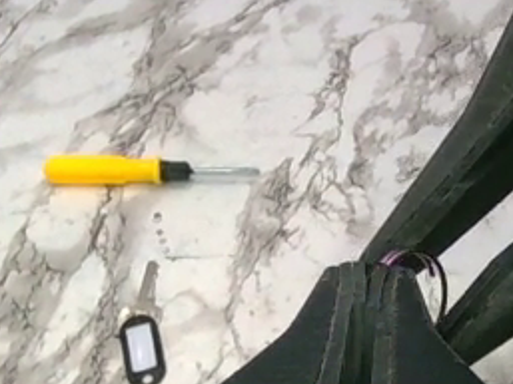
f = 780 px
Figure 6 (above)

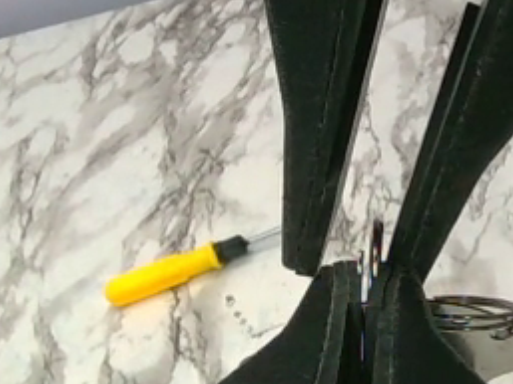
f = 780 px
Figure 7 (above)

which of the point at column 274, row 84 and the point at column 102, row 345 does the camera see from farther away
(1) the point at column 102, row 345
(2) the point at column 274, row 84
2
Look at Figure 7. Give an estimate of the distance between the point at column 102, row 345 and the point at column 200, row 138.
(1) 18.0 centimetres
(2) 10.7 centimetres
1
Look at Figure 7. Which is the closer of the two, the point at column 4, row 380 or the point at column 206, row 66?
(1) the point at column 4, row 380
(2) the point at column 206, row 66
1
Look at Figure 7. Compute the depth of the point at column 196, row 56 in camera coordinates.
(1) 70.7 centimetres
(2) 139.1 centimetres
1
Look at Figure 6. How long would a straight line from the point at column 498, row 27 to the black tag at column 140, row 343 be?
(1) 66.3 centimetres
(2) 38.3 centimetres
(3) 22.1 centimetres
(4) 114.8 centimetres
2
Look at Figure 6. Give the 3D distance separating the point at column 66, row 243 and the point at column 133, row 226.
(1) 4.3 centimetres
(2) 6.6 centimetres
1
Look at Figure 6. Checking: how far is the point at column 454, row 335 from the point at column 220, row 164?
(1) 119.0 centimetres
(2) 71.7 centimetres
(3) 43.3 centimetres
3
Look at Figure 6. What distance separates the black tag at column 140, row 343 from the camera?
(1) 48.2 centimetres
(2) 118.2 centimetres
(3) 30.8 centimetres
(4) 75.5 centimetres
1
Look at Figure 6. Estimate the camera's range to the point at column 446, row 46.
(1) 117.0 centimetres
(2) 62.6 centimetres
2
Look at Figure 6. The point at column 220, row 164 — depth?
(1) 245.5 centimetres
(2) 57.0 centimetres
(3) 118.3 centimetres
2
